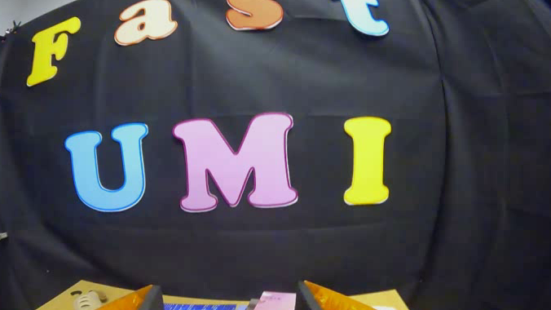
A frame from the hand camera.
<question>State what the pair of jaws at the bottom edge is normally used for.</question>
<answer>Gripping and picking up objects</answer>
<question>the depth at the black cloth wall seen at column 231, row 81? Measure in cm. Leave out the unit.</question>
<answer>80.6</answer>
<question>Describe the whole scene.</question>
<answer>A black cloth backdrop fills most of the view, with large colourful letters on it reading "Fast" above "UMI". Along the bottom edge, two orange and black gripper fingers reach in over a light tan surface, where a small tan object, something blue and something pink are partly visible.</answer>
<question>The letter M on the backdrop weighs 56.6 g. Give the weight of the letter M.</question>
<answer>56.6 g</answer>
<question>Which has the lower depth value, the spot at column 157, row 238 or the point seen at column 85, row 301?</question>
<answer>point seen at column 85, row 301</answer>
